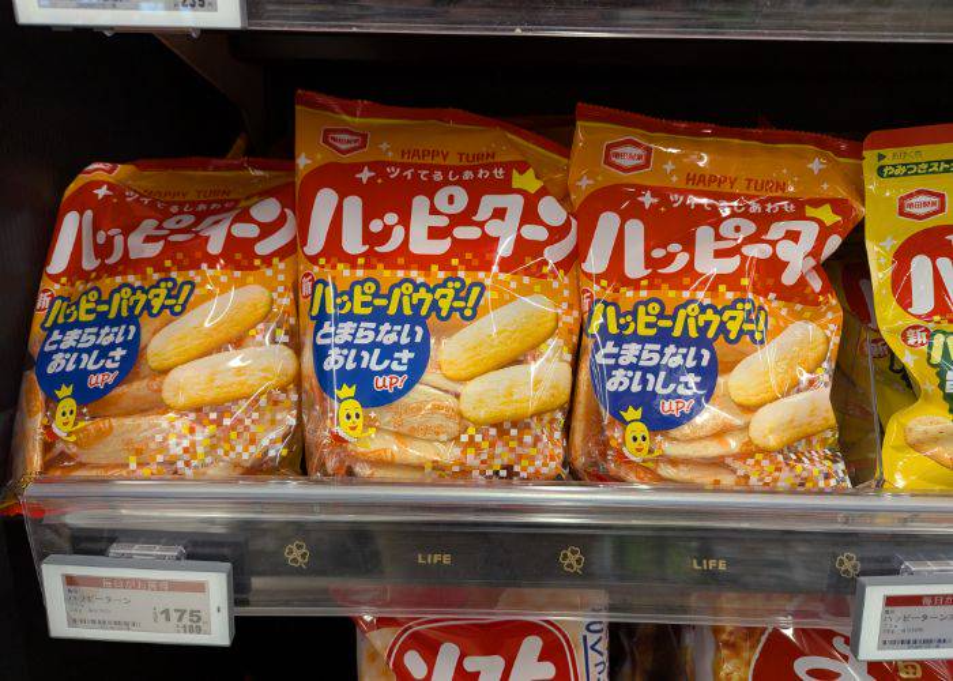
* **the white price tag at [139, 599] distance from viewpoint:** 0.50 m.
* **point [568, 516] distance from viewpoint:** 0.50 m.
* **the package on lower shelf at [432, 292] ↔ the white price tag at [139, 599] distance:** 0.22 m.
